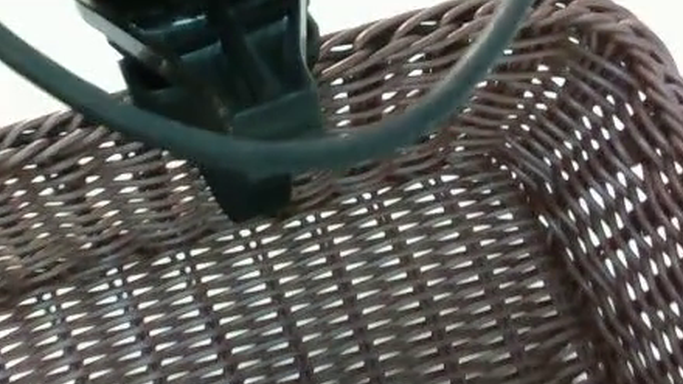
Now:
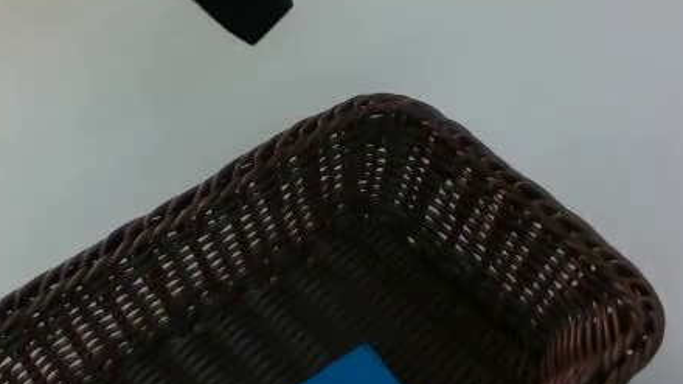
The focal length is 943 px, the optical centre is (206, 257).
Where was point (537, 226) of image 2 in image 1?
out of view
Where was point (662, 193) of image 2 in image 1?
out of view
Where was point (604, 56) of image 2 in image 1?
out of view
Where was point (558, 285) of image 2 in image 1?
out of view
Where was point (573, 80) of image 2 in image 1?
out of view
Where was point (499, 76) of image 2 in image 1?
out of view
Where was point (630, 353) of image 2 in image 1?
out of view
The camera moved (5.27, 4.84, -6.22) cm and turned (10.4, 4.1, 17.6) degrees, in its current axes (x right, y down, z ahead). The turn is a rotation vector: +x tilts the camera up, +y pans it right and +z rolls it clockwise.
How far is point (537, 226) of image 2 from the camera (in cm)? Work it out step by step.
In image 1: out of view, so can't triangulate
Estimated depth ≈ 44.5 cm
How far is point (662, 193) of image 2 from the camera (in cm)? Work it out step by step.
In image 1: out of view, so can't triangulate
Estimated depth ≈ 52.9 cm
